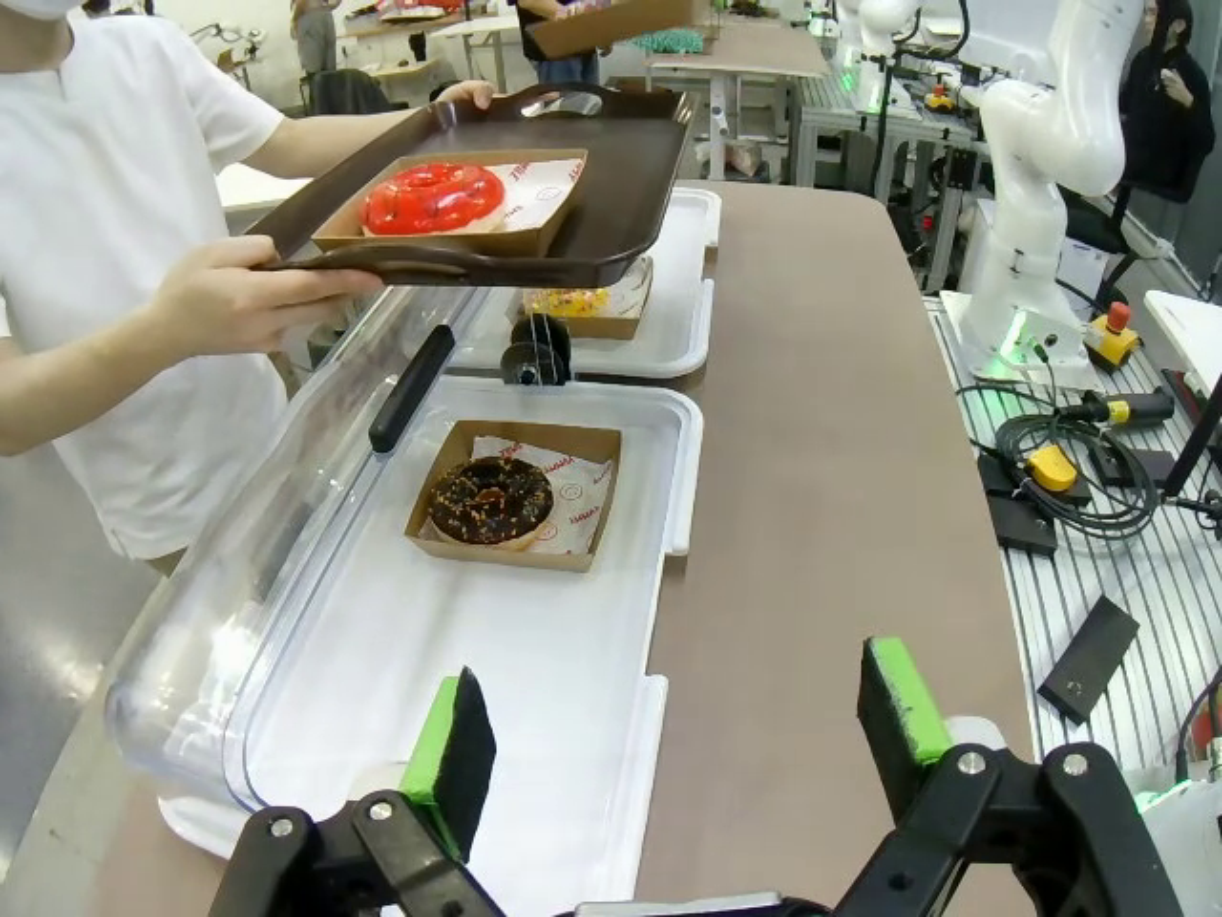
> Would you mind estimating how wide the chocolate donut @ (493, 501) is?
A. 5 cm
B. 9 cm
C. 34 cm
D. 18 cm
B. 9 cm
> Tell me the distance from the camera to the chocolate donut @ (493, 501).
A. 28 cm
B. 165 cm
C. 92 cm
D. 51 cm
D. 51 cm
